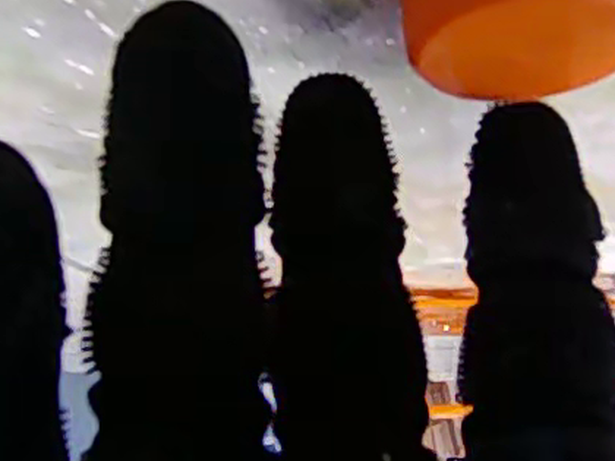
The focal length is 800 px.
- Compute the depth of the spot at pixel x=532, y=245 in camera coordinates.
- Approx. 11.3 centimeters.
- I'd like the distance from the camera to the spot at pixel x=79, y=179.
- Approx. 19.1 centimeters.
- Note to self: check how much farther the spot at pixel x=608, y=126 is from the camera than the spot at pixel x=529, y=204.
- Approx. 5.9 centimeters.
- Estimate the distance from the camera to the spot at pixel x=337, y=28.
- Approx. 12.5 centimeters.
